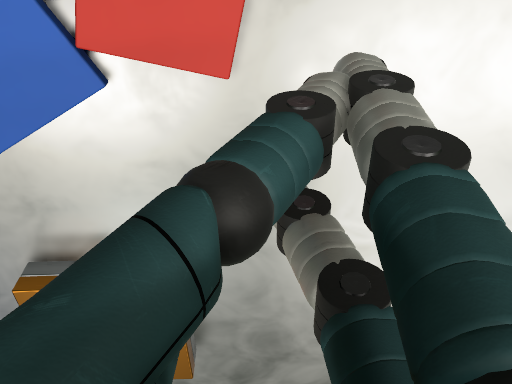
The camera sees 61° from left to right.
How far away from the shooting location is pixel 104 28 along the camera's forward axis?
270 mm

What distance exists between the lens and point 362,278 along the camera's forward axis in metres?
0.103

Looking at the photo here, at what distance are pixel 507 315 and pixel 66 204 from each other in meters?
0.363

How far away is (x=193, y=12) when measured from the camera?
266 mm

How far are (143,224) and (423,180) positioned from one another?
0.045 m

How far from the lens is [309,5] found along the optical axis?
274mm

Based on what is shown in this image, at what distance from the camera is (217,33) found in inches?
10.76

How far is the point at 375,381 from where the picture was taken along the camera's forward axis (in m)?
0.082

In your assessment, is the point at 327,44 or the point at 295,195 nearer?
the point at 295,195

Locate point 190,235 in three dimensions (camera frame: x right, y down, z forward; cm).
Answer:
(-0.9, 0.6, 6.3)

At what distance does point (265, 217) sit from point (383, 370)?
0.127 feet

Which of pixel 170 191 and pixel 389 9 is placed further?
pixel 389 9

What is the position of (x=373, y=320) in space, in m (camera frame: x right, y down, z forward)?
(0.025, 0.027, 0.093)

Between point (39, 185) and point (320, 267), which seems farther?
point (39, 185)

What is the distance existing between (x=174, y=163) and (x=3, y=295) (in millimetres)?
235

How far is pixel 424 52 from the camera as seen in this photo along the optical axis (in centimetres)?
29.3

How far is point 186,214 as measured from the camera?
6.5 cm

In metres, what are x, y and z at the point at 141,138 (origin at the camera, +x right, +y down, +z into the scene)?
(-0.086, -0.040, 0.326)

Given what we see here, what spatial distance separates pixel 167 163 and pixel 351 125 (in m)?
0.254

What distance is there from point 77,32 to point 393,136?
0.249 m

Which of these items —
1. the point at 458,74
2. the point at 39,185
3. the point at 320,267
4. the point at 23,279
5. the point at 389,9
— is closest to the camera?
the point at 320,267

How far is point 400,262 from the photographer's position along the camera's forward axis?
6.3 centimetres

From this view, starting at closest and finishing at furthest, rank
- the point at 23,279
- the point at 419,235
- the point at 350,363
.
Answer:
1. the point at 419,235
2. the point at 350,363
3. the point at 23,279
